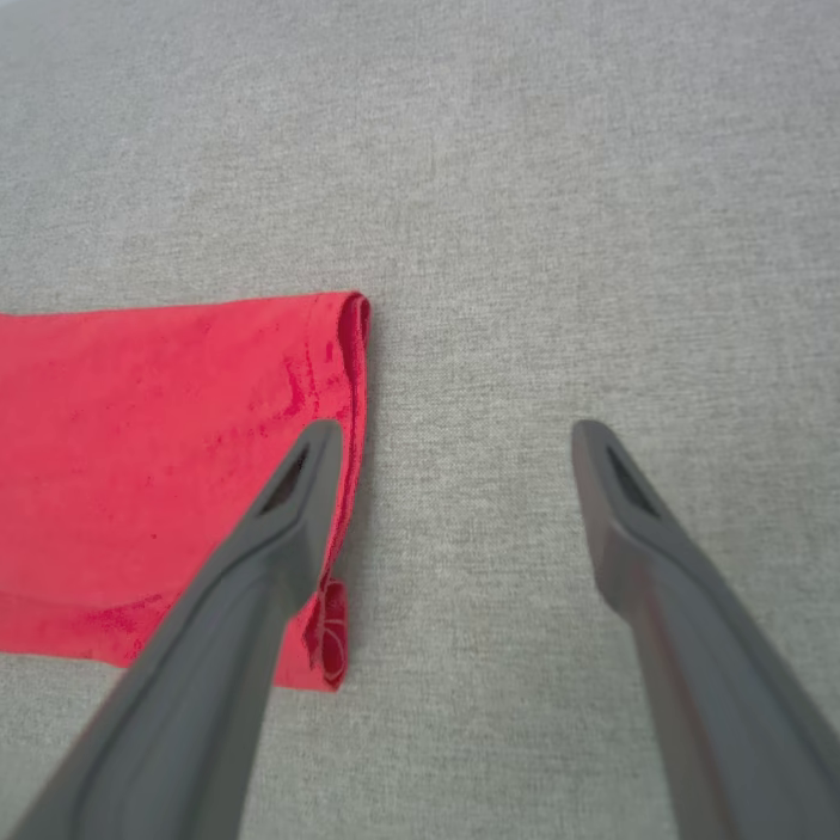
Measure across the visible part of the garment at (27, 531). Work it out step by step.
Physical size ≈ 13.5 cm
Endpoints: (27, 317), (27, 651)
Size in the image = 651 - 317 = 334 px
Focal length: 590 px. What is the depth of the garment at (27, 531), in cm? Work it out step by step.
Distance from the camera = focal length * physical size / size in the image = 590 * 13.5 / 334 = 23.8 cm
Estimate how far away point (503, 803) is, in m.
0.166
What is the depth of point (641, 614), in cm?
7.7
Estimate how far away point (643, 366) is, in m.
0.187
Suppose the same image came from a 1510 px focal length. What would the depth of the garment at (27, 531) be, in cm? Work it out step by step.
Distance from the camera = focal length * physical size / size in the image = 1510 * 13.5 / 334 = 61.0 cm
